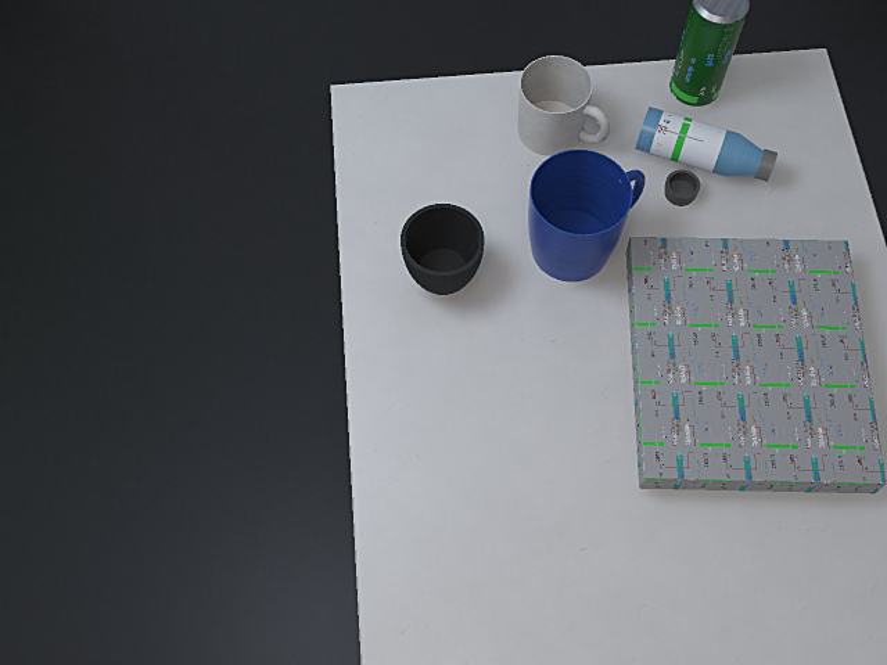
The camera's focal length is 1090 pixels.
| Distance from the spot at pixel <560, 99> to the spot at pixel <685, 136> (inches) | 5.5 inches |
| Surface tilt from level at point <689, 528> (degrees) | 0° |
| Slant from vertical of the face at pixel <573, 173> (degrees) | 3° |
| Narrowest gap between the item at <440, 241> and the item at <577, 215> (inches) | 1.7 inches |
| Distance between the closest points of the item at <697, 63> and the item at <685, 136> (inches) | 1.4 inches |
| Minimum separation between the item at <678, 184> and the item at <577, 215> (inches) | 1.8 inches |
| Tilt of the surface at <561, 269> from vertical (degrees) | 7° |
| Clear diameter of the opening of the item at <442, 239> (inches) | 2.7 inches |
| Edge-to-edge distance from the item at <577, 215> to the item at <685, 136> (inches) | 2.6 inches |
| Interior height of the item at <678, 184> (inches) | 0.5 inches |
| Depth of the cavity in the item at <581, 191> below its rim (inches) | 3.6 inches |
